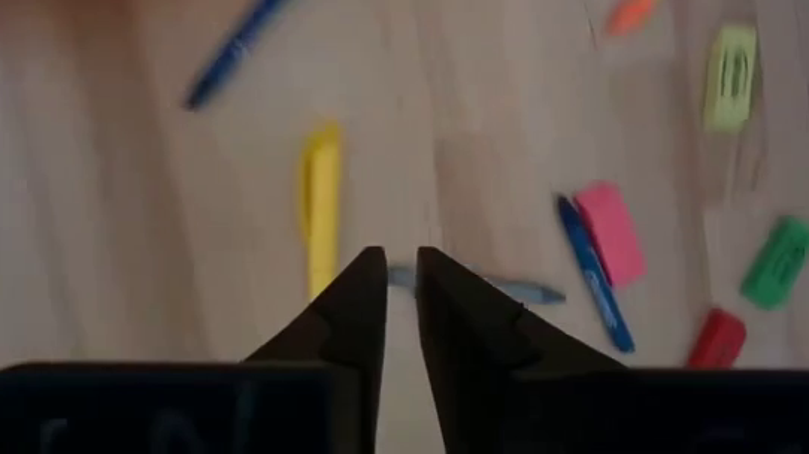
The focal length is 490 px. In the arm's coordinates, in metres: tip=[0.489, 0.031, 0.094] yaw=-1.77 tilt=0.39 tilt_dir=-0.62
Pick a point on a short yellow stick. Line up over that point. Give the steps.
Short yellow stick: pixel (320, 200)
Where the gripper would land: (350, 234)
Offset right in the image ≈ -0.013 m
Offset up in the image ≈ 0.015 m
Image right, in the arm's axes = (cos(yaw), sin(yaw)) = (cos(-1.77), sin(-1.77)) = (-0.198, -0.980)
Image up, in the arm's axes = (-sin(yaw), cos(yaw)) = (0.980, -0.198)
Move = offset right · image right + offset up · image up = -0.013 · (-0.198, -0.980) + 0.015 · (0.980, -0.198) = (0.017, 0.010) m
New position = tip + move = (0.489, 0.031) + (0.017, 0.010) = (0.506, 0.041) m
Length of the move = √(0.017² + 0.010²) = 0.01972 m
Lined up before the move (within 0.02 m)? 0.01972 < 0.02, so yes
